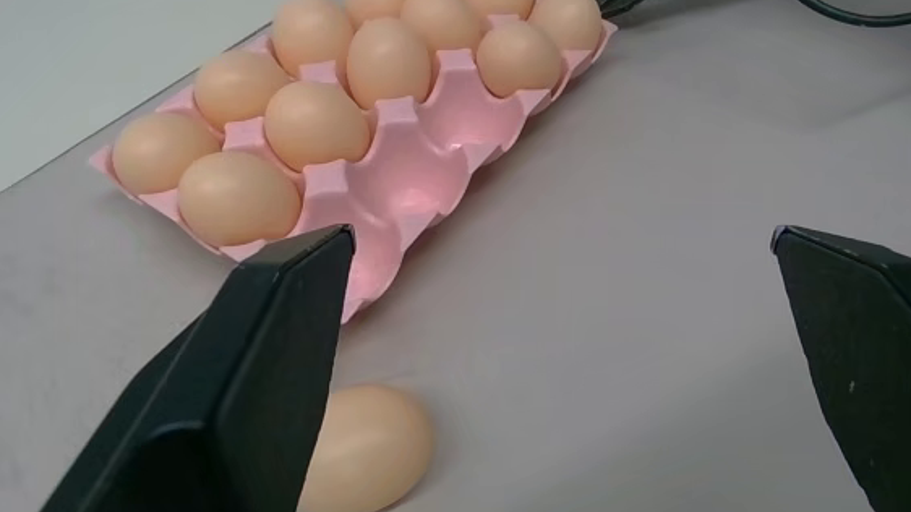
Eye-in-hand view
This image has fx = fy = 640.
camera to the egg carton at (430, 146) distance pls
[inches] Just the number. 10.6
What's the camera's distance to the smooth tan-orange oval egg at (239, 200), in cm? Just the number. 23.4
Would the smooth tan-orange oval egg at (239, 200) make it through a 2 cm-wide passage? no
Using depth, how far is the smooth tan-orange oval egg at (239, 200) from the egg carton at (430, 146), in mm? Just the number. 79
